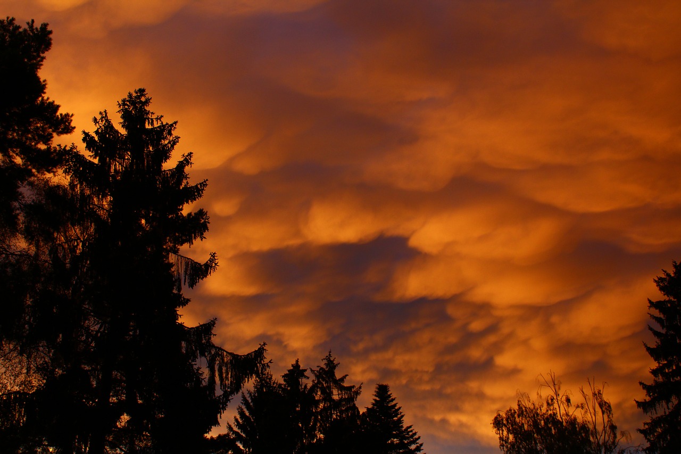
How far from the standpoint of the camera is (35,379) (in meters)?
13.4

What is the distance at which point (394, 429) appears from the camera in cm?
5469

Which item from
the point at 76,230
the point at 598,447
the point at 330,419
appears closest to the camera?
the point at 76,230

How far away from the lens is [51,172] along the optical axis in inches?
666

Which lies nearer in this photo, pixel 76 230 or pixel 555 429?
pixel 76 230

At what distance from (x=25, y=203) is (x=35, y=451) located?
24.3 feet

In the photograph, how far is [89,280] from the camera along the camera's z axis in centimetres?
1452

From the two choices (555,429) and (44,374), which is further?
(555,429)

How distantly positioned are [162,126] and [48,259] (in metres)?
5.77

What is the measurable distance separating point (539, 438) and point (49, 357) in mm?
29064

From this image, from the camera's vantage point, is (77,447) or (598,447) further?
(598,447)

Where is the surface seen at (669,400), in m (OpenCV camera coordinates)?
(24.08, 12.69, 35.50)

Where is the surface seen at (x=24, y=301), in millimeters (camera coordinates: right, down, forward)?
(-8902, 2100, 13680)

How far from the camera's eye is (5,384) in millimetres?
13047

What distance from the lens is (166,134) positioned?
17266 mm

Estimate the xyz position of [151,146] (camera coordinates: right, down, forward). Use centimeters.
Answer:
(-664, -283, 1709)

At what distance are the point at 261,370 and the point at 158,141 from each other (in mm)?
8677

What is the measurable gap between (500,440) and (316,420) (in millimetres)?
13145

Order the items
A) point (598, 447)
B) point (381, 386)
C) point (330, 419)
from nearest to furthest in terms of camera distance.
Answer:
1. point (598, 447)
2. point (330, 419)
3. point (381, 386)

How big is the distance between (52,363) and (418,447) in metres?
52.0

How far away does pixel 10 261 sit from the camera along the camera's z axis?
14.3m

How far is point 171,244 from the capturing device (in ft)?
54.2

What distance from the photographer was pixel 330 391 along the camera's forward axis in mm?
37906
